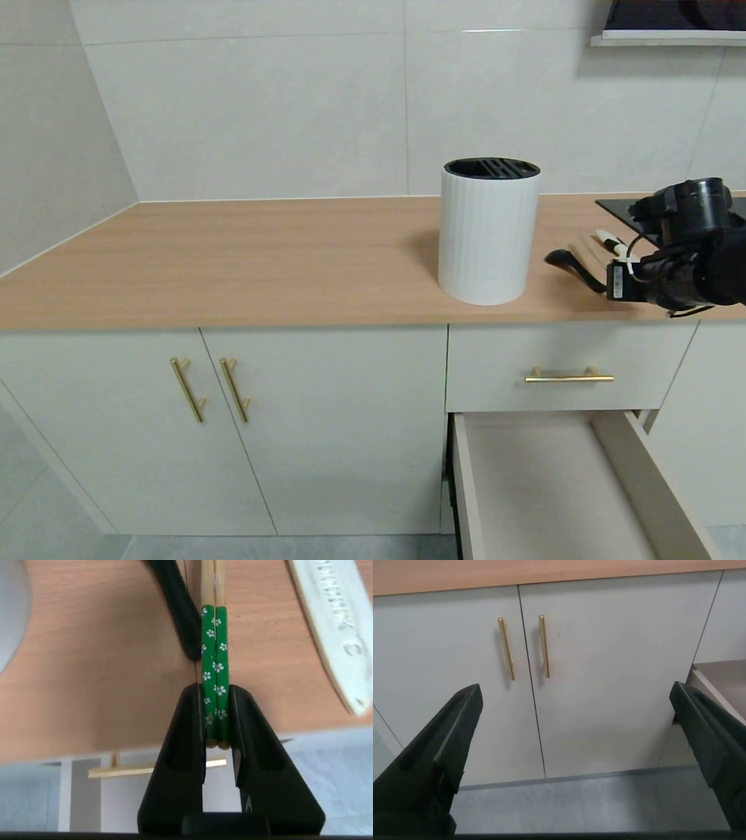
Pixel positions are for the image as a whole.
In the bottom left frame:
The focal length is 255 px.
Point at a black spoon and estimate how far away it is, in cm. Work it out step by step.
Location: (174, 607)
Edges: (169, 611), (192, 601)
Apparent span = sqrt((192 - 169)^2 + (611 - 601)^2) = 25 px
Real span: about 2.0 cm
Depth = focal length * real span / apparent span = 255 * 2.0 / 25 = 20.4 cm
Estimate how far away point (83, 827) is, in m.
0.43
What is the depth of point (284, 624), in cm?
21.1
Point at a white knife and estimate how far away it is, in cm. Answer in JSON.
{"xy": [337, 630], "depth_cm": 19.9}
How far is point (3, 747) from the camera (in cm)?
17.6
